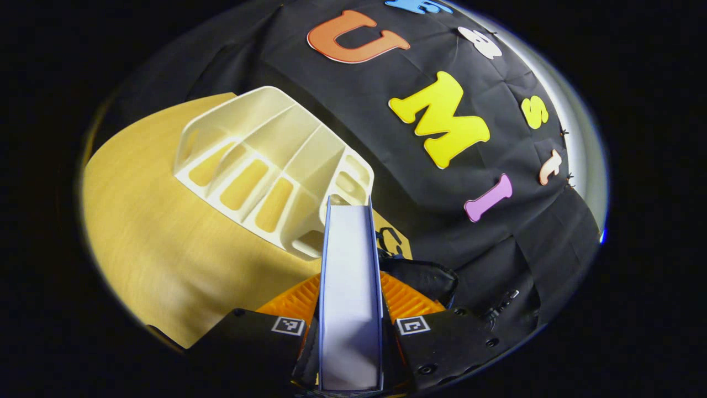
**need distance the surface at [367, 294] to the surface at [448, 121]
A. 65.2 cm B. 111.6 cm**
A.

**How far is the surface at [469, 210] away from the book at [351, 287]?
A. 75.5 cm B. 37.7 cm C. 151.4 cm**
A.

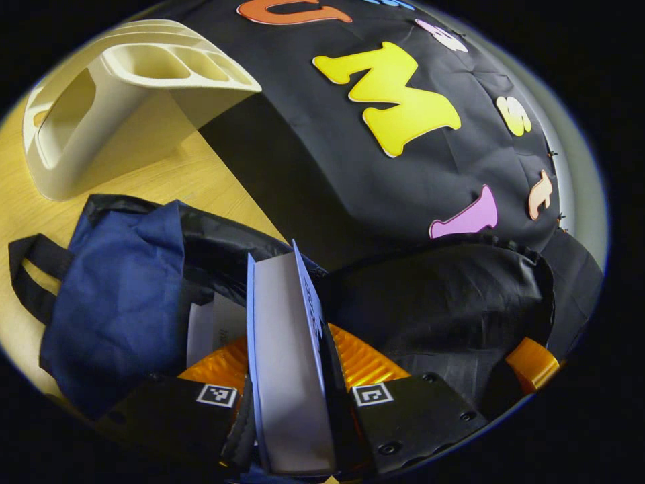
**need distance the surface at [250, 204] to the thin book at [282, 336]
A. 19.5 cm B. 42.3 cm C. 91.5 cm**
B.

**How far is the surface at [274, 121] away from the surface at [278, 89]?
A. 4.4 cm B. 2.0 cm C. 9.6 cm D. 20.8 cm**
C.

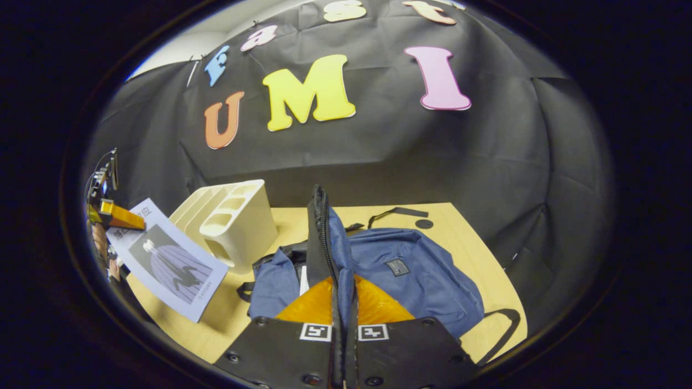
**need distance the blue fabric schoolbag at [412, 278] to the cream plastic bookshelf at [235, 223]
A. 23.0 cm B. 36.7 cm C. 58.5 cm D. 14.4 cm**
B.

**How far is the surface at [471, 297] away from the wooden table at [468, 240]?
A. 8.2 cm B. 11.5 cm C. 16.3 cm D. 22.9 cm**
D.

